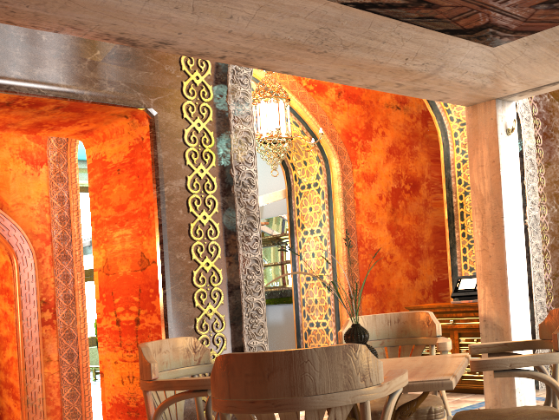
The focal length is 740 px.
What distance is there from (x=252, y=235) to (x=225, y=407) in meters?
3.14

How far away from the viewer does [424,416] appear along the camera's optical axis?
156 inches

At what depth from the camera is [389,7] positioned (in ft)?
10.6

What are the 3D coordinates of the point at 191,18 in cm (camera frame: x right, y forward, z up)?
(-34, 310, 74)

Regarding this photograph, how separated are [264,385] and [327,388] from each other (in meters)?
0.22

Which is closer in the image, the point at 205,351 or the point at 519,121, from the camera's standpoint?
the point at 205,351

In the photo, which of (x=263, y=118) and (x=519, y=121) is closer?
(x=519, y=121)

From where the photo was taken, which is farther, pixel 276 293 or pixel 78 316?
pixel 276 293

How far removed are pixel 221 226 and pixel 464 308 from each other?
3.60 meters

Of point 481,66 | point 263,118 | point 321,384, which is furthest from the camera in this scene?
point 263,118

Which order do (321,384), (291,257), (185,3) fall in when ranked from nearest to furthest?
1. (321,384)
2. (185,3)
3. (291,257)

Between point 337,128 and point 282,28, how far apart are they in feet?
25.1

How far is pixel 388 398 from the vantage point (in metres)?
2.76

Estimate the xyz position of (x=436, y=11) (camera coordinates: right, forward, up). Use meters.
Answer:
(0.68, 3.30, 0.88)

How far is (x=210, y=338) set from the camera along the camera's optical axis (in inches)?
220

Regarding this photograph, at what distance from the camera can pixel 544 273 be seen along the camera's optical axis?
27.0 feet

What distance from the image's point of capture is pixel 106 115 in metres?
5.70

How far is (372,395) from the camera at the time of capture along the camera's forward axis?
2.62 metres

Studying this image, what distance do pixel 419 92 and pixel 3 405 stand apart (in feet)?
19.8

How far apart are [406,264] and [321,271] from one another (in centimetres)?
143

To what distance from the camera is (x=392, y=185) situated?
37.4 ft

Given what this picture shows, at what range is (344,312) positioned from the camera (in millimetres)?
10499

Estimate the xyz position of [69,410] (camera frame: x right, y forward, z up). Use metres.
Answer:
(-2.11, 8.20, -2.10)
